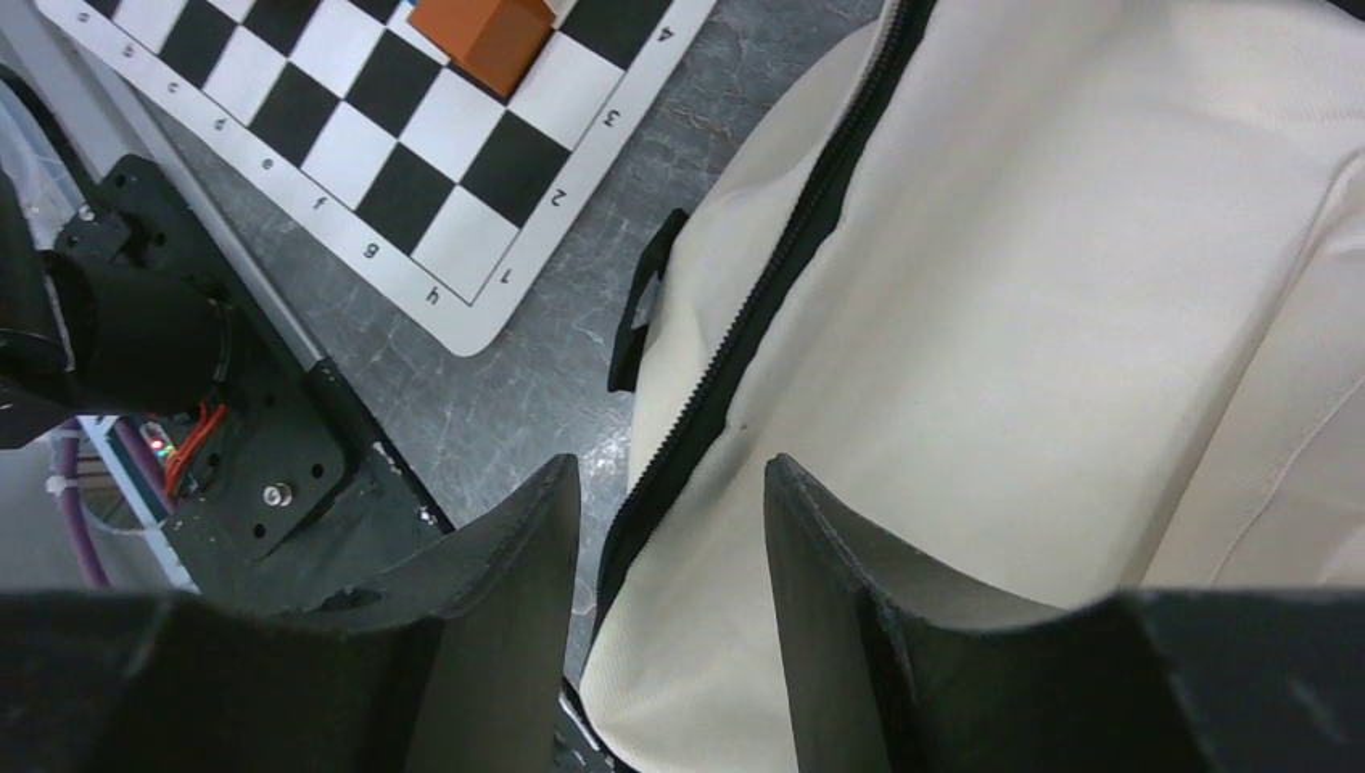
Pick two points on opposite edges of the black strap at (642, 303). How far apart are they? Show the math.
Physical size ≈ 6.8 cm
Edges: (615, 390), (671, 212)
Apparent size = √((671 − 615)² + (390 − 212)²) = 187 px
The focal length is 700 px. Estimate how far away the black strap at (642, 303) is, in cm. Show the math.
Distance from the camera = focal length × physical size / apparent size = 700 × 6.8 / 187 = 25.5 cm
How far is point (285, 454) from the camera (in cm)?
29.5
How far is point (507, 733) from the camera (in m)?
0.087
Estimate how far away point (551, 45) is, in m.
0.279
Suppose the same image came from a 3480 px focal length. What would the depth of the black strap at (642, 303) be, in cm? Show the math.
Distance from the camera = focal length × physical size / apparent size = 3480 × 6.8 / 187 = 126.5 cm
